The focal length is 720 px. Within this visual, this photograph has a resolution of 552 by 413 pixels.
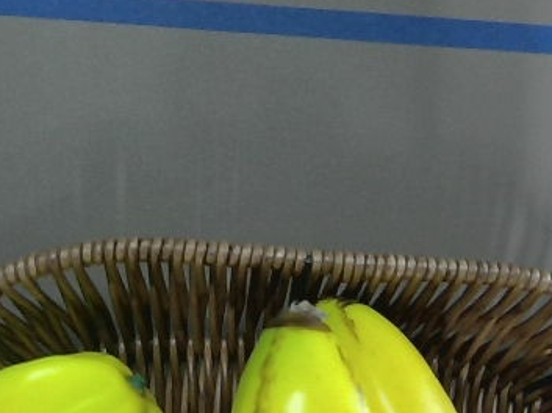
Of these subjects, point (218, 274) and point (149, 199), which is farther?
point (149, 199)

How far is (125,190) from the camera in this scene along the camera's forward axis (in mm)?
249

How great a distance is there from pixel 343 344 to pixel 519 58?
15.8 cm

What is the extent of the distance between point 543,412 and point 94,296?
15.7 cm

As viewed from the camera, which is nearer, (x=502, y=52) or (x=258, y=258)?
(x=258, y=258)

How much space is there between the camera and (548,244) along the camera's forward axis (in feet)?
0.868

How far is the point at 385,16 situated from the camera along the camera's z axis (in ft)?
0.845

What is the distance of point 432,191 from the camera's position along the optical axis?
0.260 meters

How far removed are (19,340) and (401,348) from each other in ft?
0.419

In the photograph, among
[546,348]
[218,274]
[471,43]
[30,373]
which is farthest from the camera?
[471,43]

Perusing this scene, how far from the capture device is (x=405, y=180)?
0.259 m

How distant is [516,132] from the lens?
263 mm

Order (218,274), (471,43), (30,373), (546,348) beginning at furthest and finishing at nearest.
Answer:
(471,43)
(546,348)
(218,274)
(30,373)

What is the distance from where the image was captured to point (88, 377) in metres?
0.191

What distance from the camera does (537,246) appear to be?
0.264 m

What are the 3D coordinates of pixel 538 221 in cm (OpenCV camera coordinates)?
(9.4, 0.5, 26.4)

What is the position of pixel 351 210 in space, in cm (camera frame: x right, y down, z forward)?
(2.6, 0.1, 25.7)

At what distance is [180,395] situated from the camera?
24.1cm

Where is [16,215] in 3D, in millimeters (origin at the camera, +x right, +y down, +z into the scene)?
(-90, 3, 245)

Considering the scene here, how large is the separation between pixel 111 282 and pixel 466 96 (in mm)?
141

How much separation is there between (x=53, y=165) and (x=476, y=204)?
150 mm

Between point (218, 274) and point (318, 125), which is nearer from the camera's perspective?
point (218, 274)

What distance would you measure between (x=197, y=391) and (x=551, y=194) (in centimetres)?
14.4
